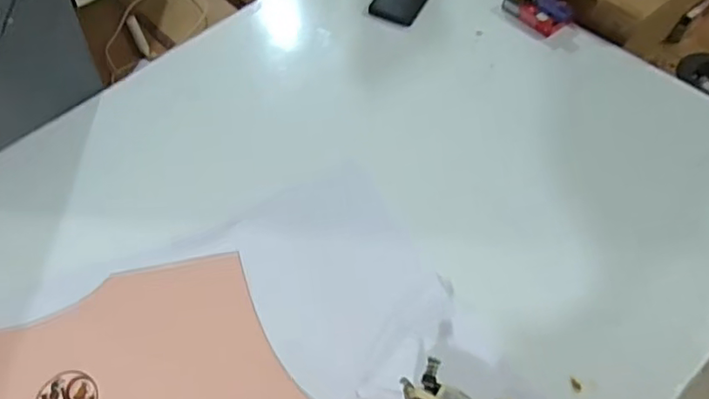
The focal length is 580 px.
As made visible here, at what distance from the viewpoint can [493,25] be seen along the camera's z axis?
0.955 meters

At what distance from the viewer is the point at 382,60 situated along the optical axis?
0.941 metres

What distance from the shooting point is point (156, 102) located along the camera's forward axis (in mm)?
816

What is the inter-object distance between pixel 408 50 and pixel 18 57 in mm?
584

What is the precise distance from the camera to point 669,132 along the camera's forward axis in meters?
0.859

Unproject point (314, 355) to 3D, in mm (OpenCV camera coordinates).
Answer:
(-49, 180, 674)

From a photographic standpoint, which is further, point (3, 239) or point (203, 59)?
point (203, 59)

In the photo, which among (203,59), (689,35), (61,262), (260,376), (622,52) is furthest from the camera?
(689,35)

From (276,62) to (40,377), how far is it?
55.8 centimetres

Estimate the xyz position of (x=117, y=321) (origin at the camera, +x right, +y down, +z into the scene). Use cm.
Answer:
(-27.4, 14.1, 63.2)

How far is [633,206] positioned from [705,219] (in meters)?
0.078

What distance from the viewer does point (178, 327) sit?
641 mm

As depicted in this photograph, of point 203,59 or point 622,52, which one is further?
point 622,52

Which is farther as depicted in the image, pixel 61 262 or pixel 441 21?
pixel 441 21

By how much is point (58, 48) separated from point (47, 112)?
0.316ft

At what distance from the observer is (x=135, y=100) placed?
2.650ft

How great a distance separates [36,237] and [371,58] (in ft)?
1.876

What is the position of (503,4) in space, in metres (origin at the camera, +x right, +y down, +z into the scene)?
(0.232, -0.315, 0.975)

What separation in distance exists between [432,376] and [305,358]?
15.5cm

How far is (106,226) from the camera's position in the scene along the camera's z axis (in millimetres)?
751

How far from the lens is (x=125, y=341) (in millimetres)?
626

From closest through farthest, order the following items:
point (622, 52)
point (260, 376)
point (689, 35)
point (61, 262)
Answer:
point (260, 376), point (61, 262), point (622, 52), point (689, 35)

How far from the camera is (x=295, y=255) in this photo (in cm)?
77.5
